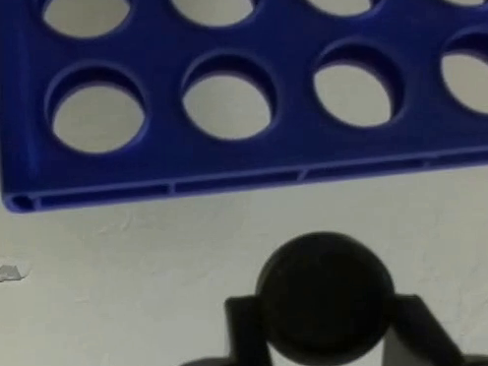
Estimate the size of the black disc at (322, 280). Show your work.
True span ≈ 3.0 cm
Endpoints: (310, 234), (344, 363)
Span in pixels = √((344 − 310)² + (363 − 234)²) = 133 px
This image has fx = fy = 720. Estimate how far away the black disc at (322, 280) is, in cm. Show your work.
Depth = focal length × true span ÷ span in pixels = 720 × 3.0 ÷ 133 = 16.2 cm
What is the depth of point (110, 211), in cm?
37.2
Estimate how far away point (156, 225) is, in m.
0.374
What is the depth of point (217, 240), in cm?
37.7
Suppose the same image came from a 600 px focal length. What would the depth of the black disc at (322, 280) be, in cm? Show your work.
Depth = focal length × true span ÷ span in pixels = 600 × 3.0 ÷ 133 = 13.5 cm
